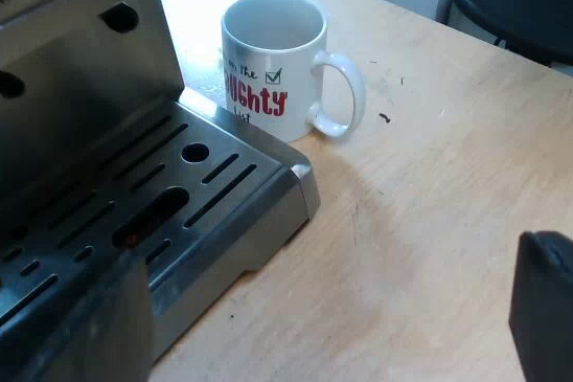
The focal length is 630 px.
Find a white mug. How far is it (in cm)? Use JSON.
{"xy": [273, 67], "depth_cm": 46.1}
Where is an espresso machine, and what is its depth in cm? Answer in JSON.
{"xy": [64, 80], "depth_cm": 38.1}
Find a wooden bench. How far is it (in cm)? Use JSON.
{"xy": [462, 194], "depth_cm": 49.1}
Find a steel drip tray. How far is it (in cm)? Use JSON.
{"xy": [247, 237], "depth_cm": 39.2}
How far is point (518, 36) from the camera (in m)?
0.96
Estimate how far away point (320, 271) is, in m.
0.43
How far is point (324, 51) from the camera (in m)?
0.47
